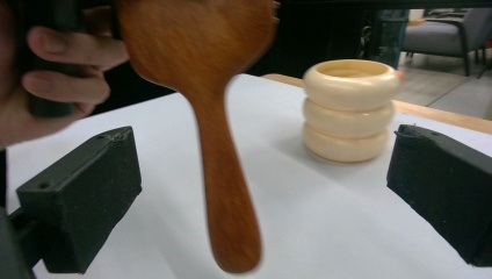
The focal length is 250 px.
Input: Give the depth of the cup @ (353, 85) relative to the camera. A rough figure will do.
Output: Somewhere near 25 cm.
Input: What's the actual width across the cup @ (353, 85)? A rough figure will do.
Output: Somewhere near 9 cm.
